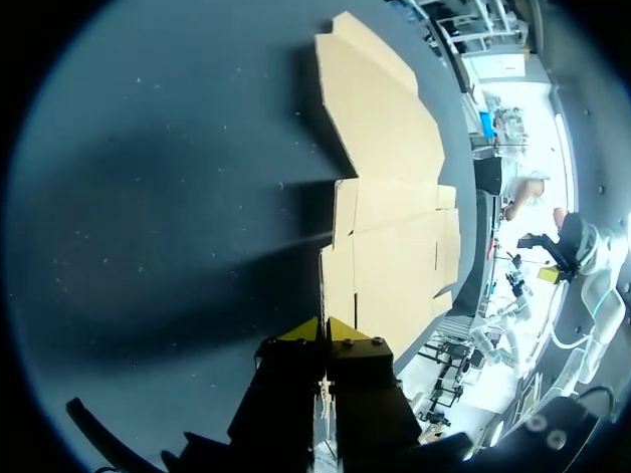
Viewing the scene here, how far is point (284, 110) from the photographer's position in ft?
0.369

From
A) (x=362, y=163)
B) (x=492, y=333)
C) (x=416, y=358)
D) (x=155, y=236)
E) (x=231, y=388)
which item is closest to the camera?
(x=155, y=236)

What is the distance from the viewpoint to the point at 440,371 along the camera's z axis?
11.768 ft

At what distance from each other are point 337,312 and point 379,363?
0.246 feet

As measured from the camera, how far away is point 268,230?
11.3 cm

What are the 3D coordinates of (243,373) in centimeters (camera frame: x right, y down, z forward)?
(-4.5, 8.3, 10.4)

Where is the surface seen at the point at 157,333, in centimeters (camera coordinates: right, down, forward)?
(-7.9, 4.7, 7.4)

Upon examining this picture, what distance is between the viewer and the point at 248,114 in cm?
9.9

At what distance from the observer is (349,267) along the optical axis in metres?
0.146

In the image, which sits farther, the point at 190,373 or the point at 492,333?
the point at 492,333

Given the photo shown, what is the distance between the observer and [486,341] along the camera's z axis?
1.150m

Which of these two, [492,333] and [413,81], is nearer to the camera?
[413,81]

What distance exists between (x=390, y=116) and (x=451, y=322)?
2026mm

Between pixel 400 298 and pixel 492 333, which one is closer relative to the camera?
pixel 400 298

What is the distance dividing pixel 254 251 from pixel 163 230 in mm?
49

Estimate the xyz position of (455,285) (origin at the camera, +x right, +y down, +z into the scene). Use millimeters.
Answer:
(321, 111, 399)

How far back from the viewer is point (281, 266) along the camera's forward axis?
11.9 centimetres

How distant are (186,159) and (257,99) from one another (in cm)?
5.4

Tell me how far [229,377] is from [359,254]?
12.2cm

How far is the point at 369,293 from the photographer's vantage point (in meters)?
0.165

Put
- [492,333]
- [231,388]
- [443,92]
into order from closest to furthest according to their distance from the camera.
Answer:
[231,388] < [443,92] < [492,333]

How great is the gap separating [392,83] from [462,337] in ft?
6.777

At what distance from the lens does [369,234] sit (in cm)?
15.9
